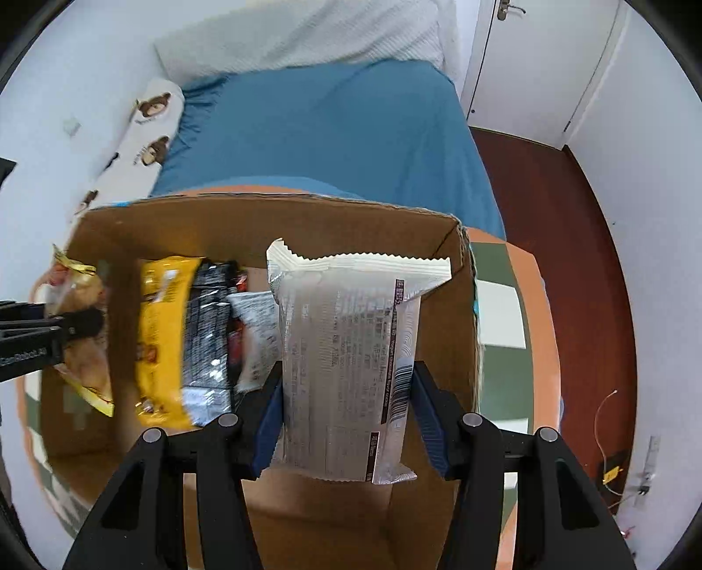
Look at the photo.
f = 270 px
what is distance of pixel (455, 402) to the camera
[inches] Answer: 3.3 in
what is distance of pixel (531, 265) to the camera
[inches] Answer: 11.2 in
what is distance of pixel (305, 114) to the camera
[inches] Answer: 31.7 in
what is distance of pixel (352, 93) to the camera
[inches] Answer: 32.6 in
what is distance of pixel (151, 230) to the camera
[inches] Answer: 7.2 in
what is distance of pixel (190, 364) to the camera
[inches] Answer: 7.4 in
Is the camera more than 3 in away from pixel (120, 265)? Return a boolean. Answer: true
